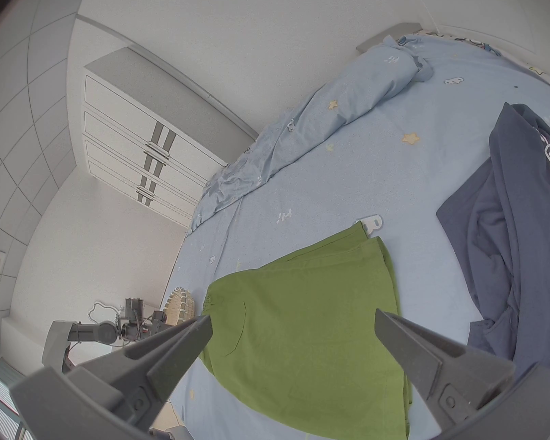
Q: Quick one: pixel x=134, y=180 or pixel x=188, y=120, which is farther out from the camera? Use a full sentence.
A: As for pixel x=188, y=120 and pixel x=134, y=180, the farther away is pixel x=134, y=180.
Q: Is the camera closer to pixel x=386, y=368 than to pixel x=233, y=86? Return a boolean.
A: true
Q: If you stretched a string from pixel x=386, y=368 straight to pixel x=259, y=305, how long would it be in cm? Use a full sentence.
A: distance from pixel x=386, y=368 to pixel x=259, y=305 is roughly 24.9 cm
Q: What's the camera depth reading for pixel x=325, y=193 in cm? Use a full sentence.
A: Pixel x=325, y=193 sits 38.1 cm from the camera.
Q: Give the depth of pixel x=259, y=305 relative to the camera. [cm] Use a full sentence.
A: The distance between the lens and pixel x=259, y=305 is 32.9 cm.
